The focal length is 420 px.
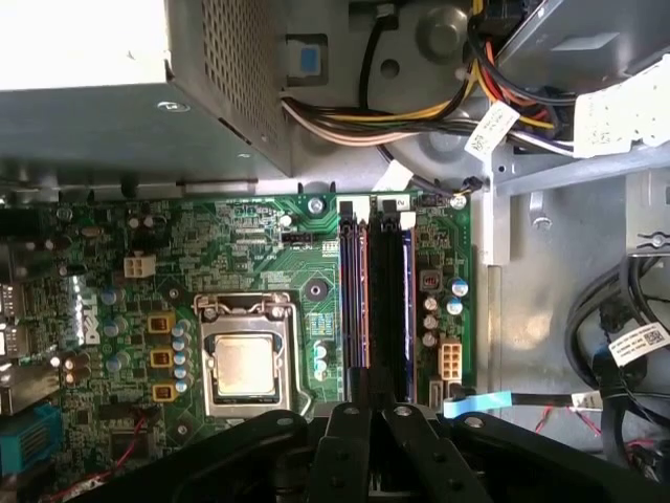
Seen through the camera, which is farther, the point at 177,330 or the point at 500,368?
the point at 500,368

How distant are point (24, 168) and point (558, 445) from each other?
19.8 cm

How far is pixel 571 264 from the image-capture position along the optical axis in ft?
0.745

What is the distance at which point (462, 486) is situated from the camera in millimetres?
77

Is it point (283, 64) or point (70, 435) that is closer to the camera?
point (283, 64)

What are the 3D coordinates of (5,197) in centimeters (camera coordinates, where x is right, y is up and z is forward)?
(-17.0, 3.0, 21.1)

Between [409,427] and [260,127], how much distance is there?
0.349ft

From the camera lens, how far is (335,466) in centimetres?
8.2

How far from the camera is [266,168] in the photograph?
0.581 ft

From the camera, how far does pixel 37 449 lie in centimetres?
20.9

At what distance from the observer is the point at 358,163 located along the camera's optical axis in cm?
21.8

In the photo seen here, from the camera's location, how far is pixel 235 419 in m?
0.220

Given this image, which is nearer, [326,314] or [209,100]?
[209,100]

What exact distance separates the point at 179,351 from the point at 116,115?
15.3cm

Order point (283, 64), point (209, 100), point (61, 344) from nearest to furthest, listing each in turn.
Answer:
point (209, 100) < point (283, 64) < point (61, 344)

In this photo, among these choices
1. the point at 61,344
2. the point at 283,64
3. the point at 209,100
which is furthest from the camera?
the point at 61,344

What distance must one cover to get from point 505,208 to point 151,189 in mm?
187

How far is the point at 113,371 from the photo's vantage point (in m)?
0.215

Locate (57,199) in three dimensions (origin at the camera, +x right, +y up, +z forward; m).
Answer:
(-0.150, 0.030, 0.220)

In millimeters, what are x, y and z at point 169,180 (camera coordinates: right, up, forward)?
(-86, 39, 213)

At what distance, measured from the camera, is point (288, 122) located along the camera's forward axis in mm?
213

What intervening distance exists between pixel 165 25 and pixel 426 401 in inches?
7.76

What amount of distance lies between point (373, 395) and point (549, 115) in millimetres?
151
